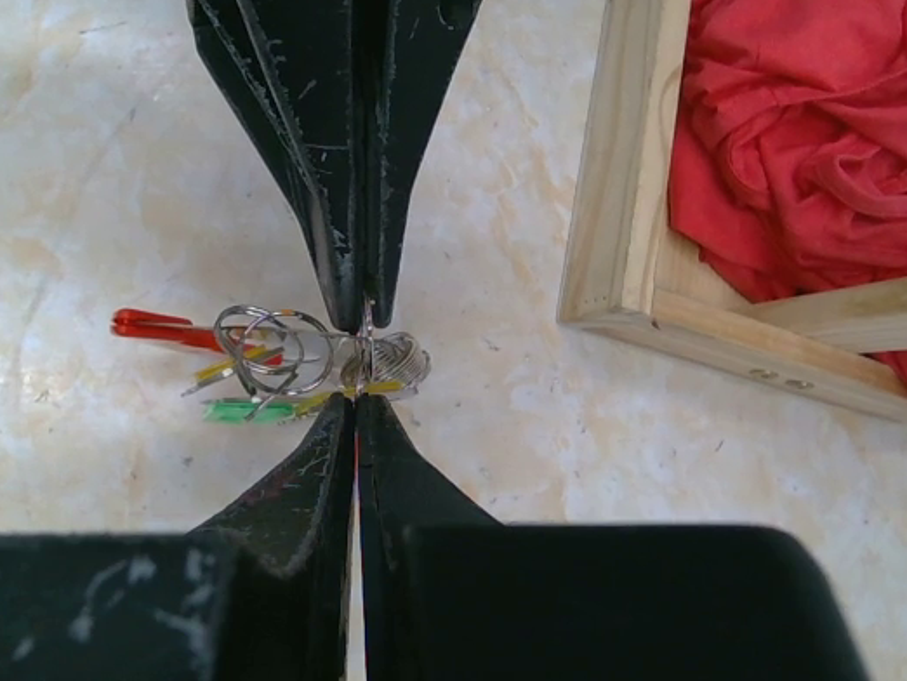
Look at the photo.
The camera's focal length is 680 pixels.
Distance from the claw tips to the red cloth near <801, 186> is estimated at 28.3 centimetres.
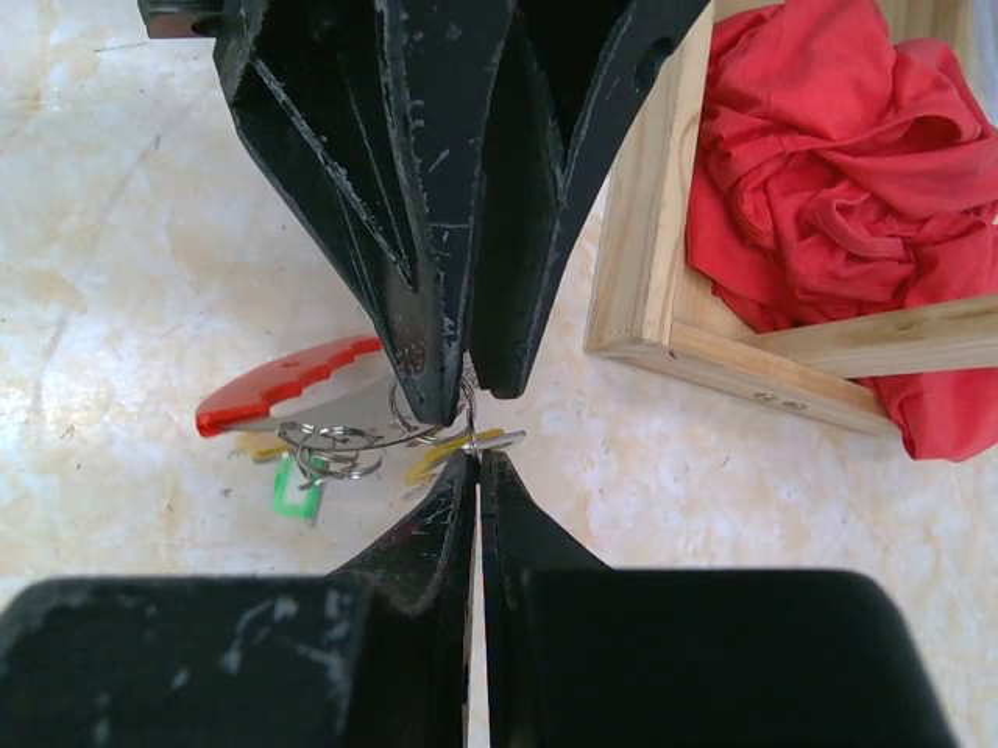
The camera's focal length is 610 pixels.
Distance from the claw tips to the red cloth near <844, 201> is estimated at 26.7 centimetres.
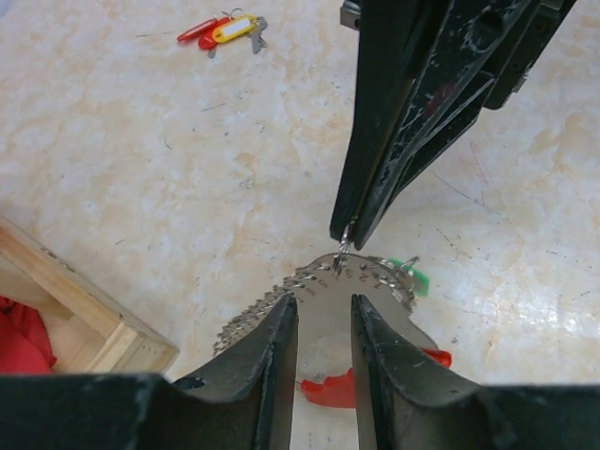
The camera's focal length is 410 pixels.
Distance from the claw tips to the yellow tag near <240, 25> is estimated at 38.4 centimetres.
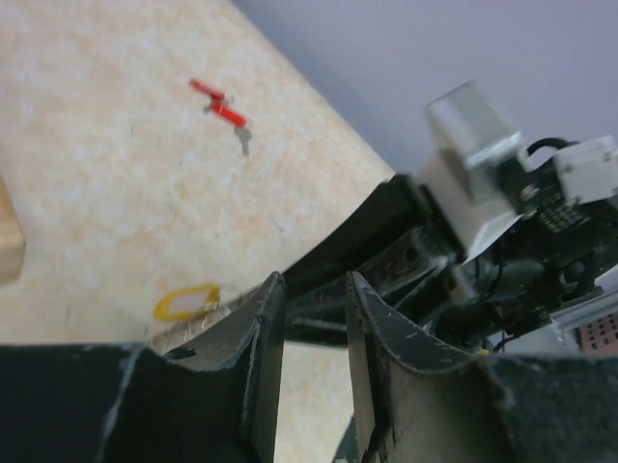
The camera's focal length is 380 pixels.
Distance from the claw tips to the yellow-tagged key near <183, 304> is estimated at 20.7 centimetres.
